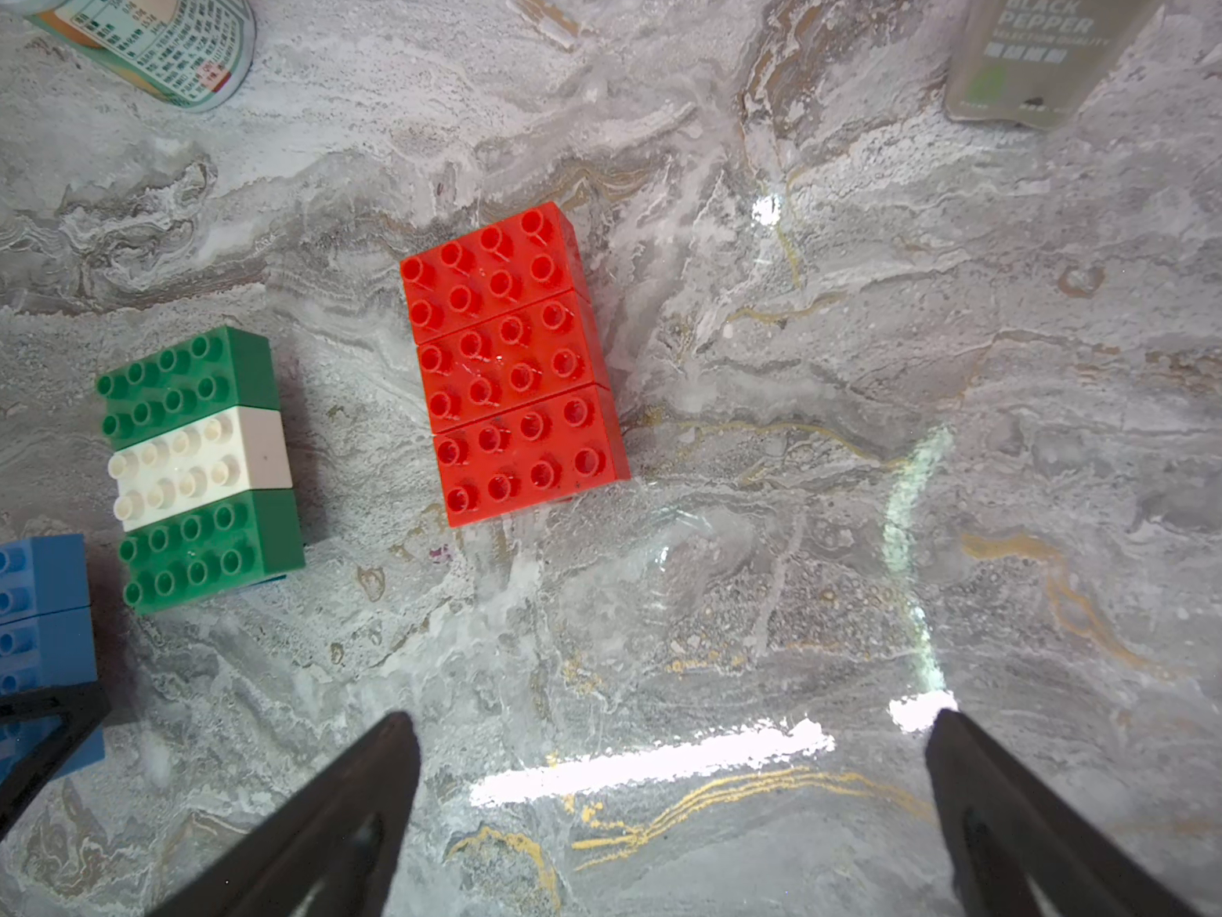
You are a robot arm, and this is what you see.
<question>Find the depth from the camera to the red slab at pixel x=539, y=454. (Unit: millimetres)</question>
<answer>183</answer>
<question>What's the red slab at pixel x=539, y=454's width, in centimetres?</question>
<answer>3.2</answer>
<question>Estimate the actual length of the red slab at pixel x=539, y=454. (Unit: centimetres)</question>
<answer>6.6</answer>
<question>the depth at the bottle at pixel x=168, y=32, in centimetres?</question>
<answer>23.4</answer>
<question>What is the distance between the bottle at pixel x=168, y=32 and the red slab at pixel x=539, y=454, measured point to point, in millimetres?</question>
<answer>253</answer>
